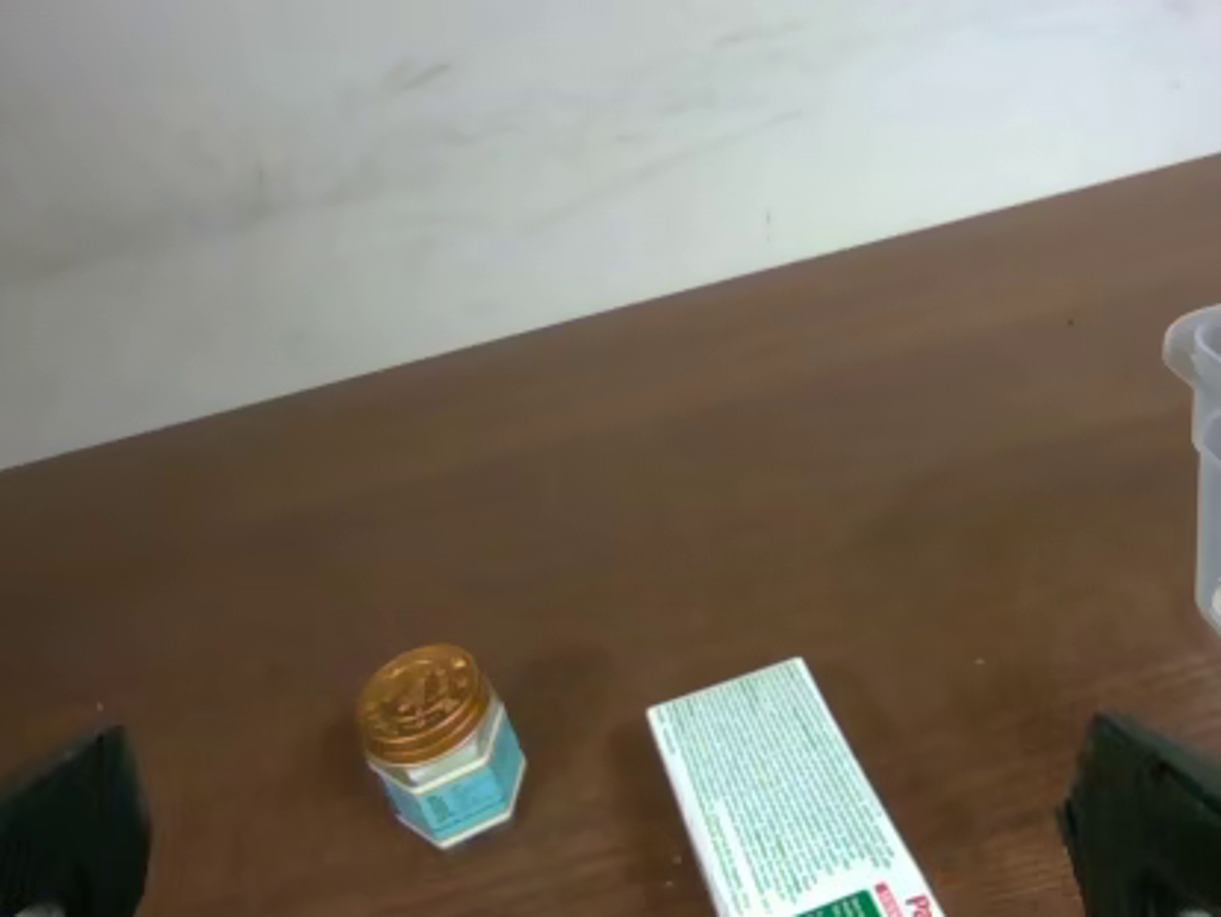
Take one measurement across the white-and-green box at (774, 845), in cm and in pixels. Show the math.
Real span ≈ 4.8 cm
Endpoints: (703, 871), (884, 807)
Span in pixels = √((884 − 703)² + (871 − 807)²) = 192 px
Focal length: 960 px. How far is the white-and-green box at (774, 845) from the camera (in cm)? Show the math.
Distance from the camera = focal length × real span ÷ span in pixels = 960 × 4.8 ÷ 192 = 24.0 cm
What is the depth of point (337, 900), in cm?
29.3
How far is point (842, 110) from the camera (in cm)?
57.4
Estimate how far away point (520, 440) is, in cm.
50.9
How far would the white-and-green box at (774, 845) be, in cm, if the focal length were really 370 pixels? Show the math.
Distance from the camera = focal length × real span ÷ span in pixels = 370 × 4.8 ÷ 192 = 9.2 cm
